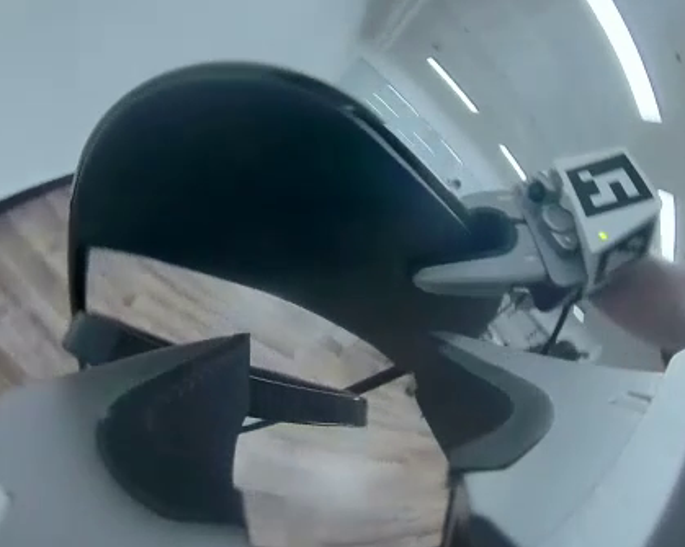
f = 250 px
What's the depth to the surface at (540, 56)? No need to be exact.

6 ft

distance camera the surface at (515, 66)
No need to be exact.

7 ft

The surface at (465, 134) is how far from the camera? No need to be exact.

13 ft

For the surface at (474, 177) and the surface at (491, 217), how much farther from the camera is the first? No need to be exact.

13 ft

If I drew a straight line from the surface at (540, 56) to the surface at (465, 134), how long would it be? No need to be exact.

7 ft

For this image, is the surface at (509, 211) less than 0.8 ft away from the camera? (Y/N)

Y

